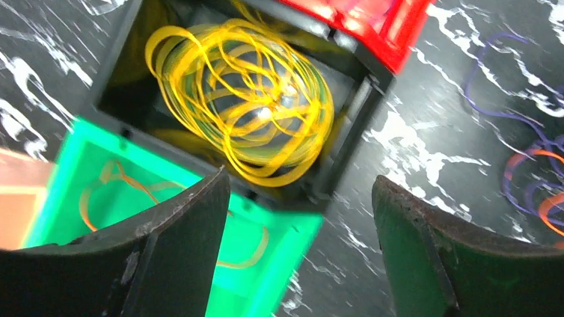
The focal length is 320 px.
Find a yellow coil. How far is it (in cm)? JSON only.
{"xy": [204, 70], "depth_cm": 26.5}
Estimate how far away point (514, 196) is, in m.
0.28
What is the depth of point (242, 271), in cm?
29.0
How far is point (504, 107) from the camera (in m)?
0.27
